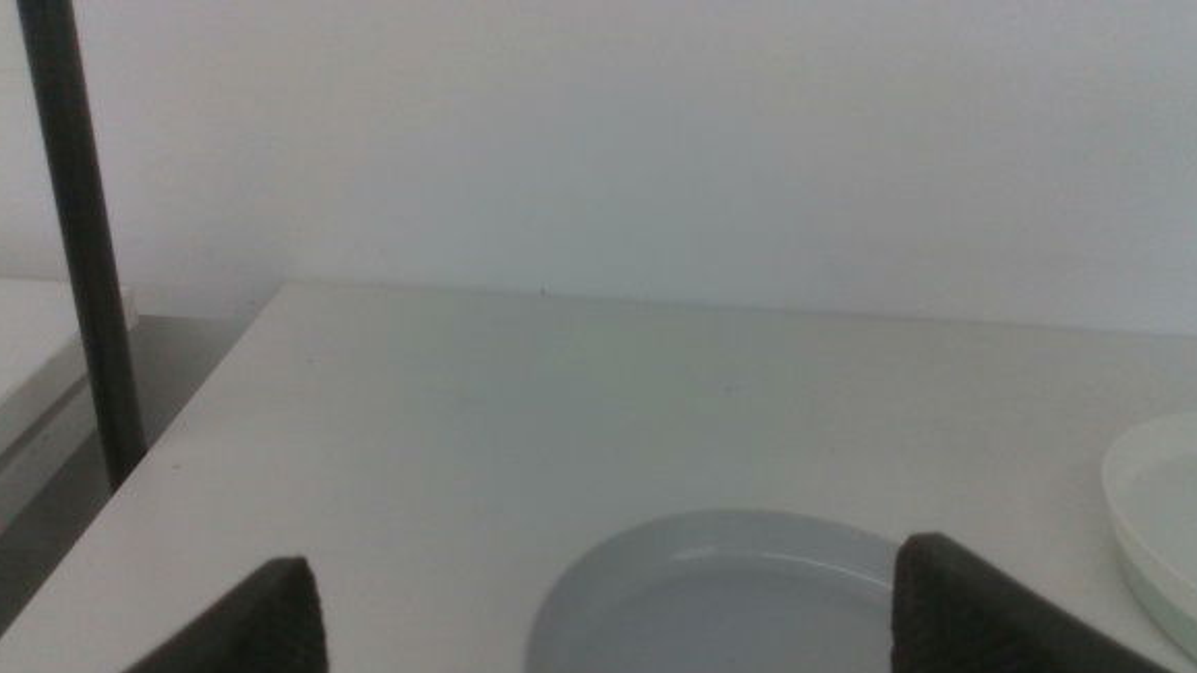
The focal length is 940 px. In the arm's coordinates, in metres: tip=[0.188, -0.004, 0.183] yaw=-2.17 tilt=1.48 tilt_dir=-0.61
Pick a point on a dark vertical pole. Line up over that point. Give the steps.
Dark vertical pole: pixel (69, 177)
Spot straight below the gripper: below the image
Offset right in the image ≈ -0.210 m
Offset up in the image ≈ 0.286 m
Image right, in the arm's axes = (cos(yaw), sin(yaw)) = (cos(-2.17), sin(-2.17)) = (-0.564, -0.826)
Image up, in the arm's axes = (-sin(yaw), cos(yaw)) = (0.826, -0.564)
Move = offset right * image right + offset up * image up = -0.210 * (-0.564, -0.826) + 0.286 * (0.826, -0.564) = (0.355, 0.012) m
Goal = tip + move = (0.188, -0.004) + (0.355, 0.012) = (0.543, 0.008) m
Distance to move = sqrt(0.355^2 + 0.012^2) = 0.355 m
Lined up to begin with (within 0.02 m)? 0.355 >= 0.02, so no
